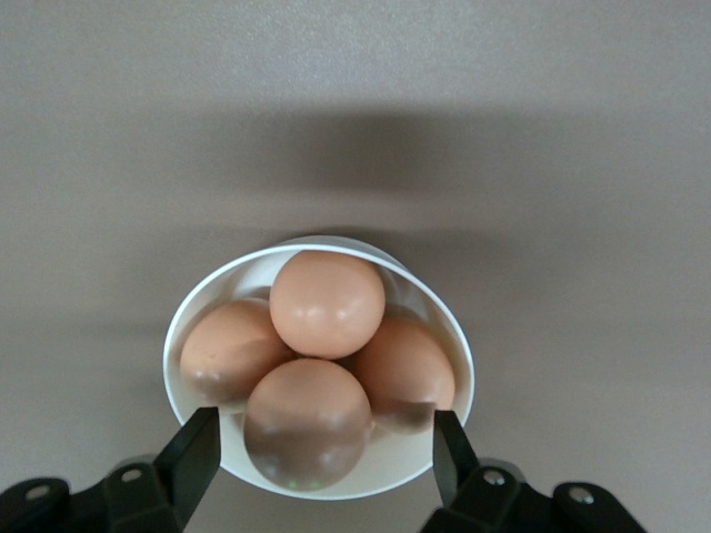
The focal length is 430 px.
[request] am i right that point (212,137) is further from camera than point (351,338)
A: No B: Yes
[reply] B: Yes
[request] Quick one: depth of point (486,353)?
A: 385 mm B: 210 mm
[reply] B: 210 mm
[request] Say which is nearer to the lens: point (514,79) or point (29,264).
A: point (29,264) B: point (514,79)
[reply] B: point (514,79)
